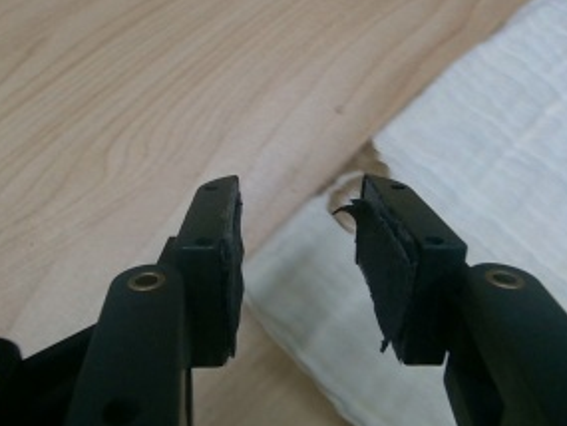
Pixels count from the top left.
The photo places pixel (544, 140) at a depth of 17 centimeters.
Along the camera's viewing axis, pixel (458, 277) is 8 centimeters out.
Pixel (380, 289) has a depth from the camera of 10 centimeters.
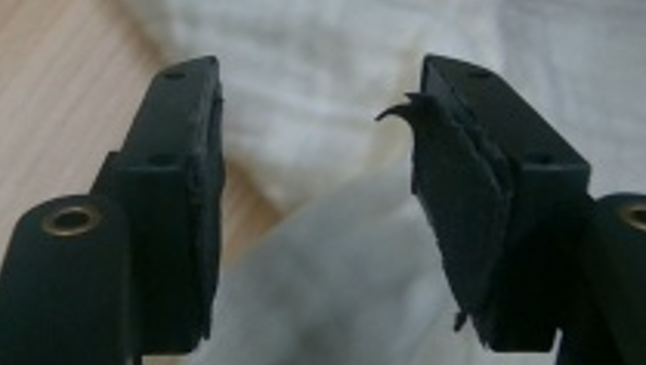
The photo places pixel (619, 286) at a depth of 7 centimeters.
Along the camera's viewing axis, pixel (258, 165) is 15 centimeters out.
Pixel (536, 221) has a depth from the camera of 8 centimeters.
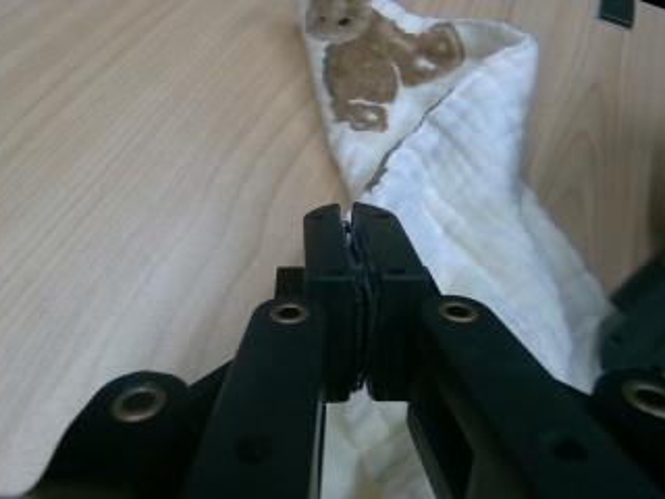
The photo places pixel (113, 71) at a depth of 21 centimeters.
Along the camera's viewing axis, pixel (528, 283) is 17 centimeters out.
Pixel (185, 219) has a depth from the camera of 17 centimeters.
